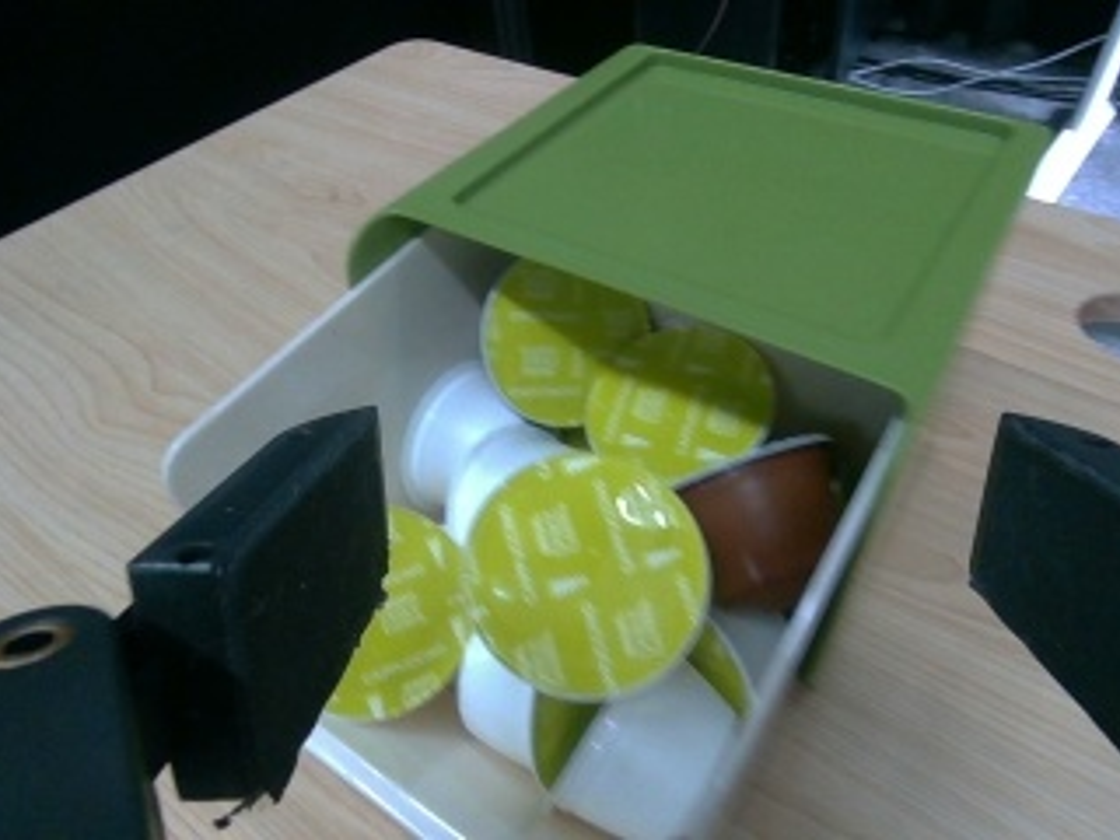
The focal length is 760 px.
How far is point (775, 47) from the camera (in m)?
1.43
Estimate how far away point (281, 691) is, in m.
0.07
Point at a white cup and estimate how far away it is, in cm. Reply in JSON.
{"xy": [635, 782], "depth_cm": 17.3}
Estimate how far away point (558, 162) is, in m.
0.22
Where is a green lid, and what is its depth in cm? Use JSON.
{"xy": [782, 201], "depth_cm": 19.6}
